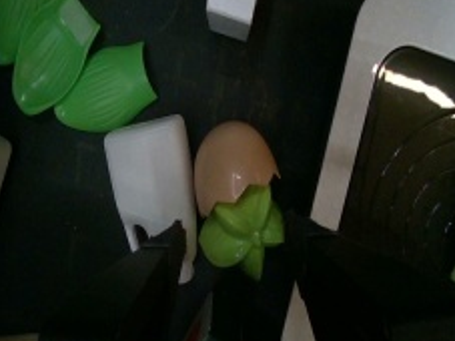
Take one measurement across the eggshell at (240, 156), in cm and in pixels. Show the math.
Real span ≈ 3.7 cm
Edge pixels: (194, 180), (265, 143)
Span in pixels = √((265 - 194)² + (180 - 143)²) = 80 px
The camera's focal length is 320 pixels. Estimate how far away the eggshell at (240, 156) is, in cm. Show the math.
Distance from the camera = focal length · real span / span in pixels = 320 · 3.7 / 80 = 14.8 cm
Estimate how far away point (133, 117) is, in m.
0.172
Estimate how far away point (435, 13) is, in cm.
13.3
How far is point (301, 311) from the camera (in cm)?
15.2
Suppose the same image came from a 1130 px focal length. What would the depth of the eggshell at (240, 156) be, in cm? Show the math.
Distance from the camera = focal length · real span / span in pixels = 1130 · 3.7 / 80 = 52.3 cm
